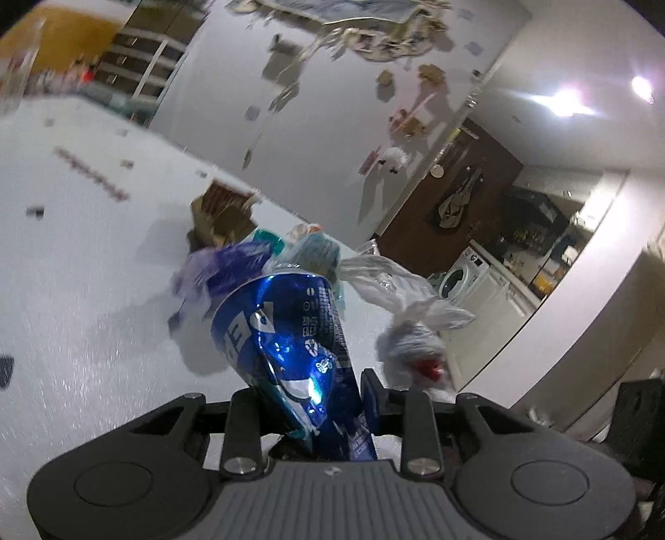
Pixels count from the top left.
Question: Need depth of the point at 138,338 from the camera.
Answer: roughly 215 millimeters

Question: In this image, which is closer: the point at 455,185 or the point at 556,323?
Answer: the point at 556,323

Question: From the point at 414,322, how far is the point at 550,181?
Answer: roughly 2892 millimeters

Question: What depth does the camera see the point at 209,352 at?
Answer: roughly 252 millimeters

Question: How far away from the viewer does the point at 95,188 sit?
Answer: roughly 324 millimeters

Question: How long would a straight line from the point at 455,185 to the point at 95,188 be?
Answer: roughly 3292 millimeters

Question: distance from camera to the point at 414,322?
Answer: roughly 214 millimeters

